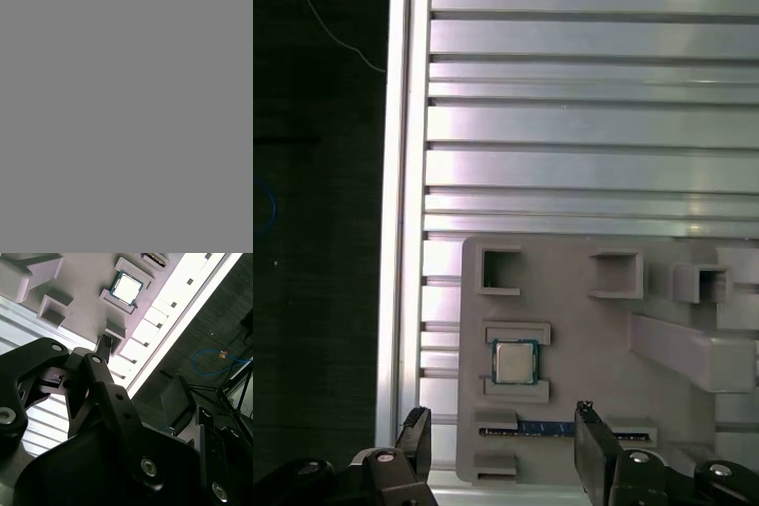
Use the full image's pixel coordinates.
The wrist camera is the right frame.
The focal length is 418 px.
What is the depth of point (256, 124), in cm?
125.2
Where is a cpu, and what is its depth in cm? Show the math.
Position in the image: (513, 362)
Edges: (492, 362), (537, 362)
Apparent span = 537 - 492 = 45 px
True span ≈ 3.7 cm
Distance = focal length × true span / apparent span = 418 × 3.7 / 45 = 34.4 cm
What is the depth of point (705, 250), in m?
0.356
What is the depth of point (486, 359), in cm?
35.4
